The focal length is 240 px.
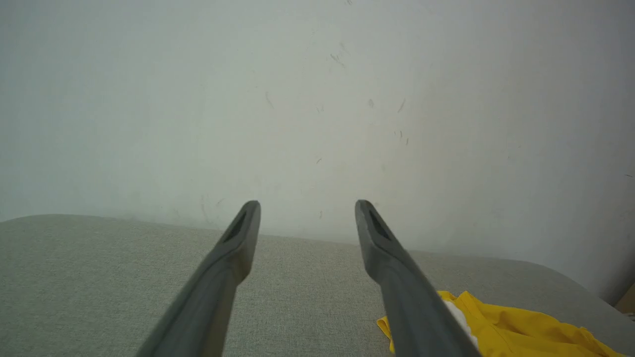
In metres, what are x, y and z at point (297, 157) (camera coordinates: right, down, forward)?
(-0.038, -0.034, 0.509)

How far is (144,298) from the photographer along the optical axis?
253 millimetres

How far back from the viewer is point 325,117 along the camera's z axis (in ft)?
1.595

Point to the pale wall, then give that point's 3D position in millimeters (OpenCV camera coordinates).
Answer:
(317, 98), at (3, -145, 473)

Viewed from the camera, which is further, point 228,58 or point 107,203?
point 107,203

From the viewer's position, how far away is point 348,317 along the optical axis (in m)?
0.275

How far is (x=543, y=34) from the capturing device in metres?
0.468

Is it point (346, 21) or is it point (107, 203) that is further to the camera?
point (107, 203)

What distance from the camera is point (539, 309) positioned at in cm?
35.2

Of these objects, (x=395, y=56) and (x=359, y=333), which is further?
(x=395, y=56)

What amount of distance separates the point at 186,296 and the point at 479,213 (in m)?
0.682

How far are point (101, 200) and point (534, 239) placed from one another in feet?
3.431

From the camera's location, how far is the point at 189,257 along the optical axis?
331 mm

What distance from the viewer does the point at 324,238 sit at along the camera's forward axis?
0.577m

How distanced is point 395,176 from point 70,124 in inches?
25.98

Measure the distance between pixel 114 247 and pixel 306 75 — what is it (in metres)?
0.408

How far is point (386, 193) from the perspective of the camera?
55.2cm

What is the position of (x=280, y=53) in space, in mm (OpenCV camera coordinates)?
(-66, -220, 443)
